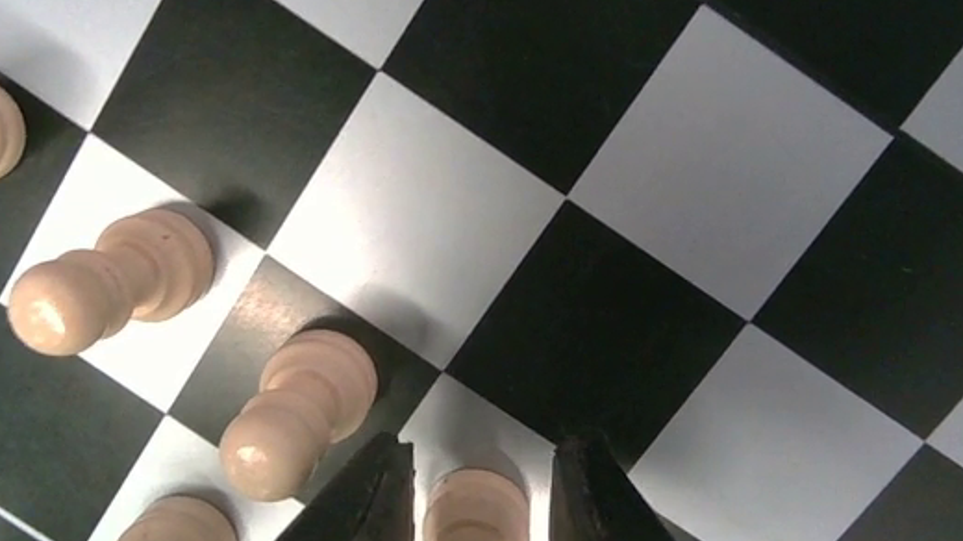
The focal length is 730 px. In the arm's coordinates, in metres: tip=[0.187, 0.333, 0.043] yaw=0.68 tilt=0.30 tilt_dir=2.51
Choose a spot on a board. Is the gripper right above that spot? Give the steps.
Board: at (665, 165)
Where the gripper would land: (496, 431)
Error right in the image ≈ 0.023 m
Error up in the image ≈ 0.040 m
Image right, in the arm's axes = (cos(yaw), sin(yaw)) = (cos(0.68), sin(0.68)) = (0.778, 0.629)
Image up, in the arm's axes = (-sin(yaw), cos(yaw)) = (-0.629, 0.778)
Move = error right × image right + error up × image up = 0.023 × (0.778, 0.629) + 0.040 × (-0.629, 0.778) = (-0.007, 0.046) m
Target = tip + move = (0.187, 0.333) + (-0.007, 0.046) = (0.180, 0.379) m
Distance to move = √((-0.007)² + 0.046²) = 0.047 m
Lined up (within 0.02 m)? 0.047 ≥ 0.02, so no
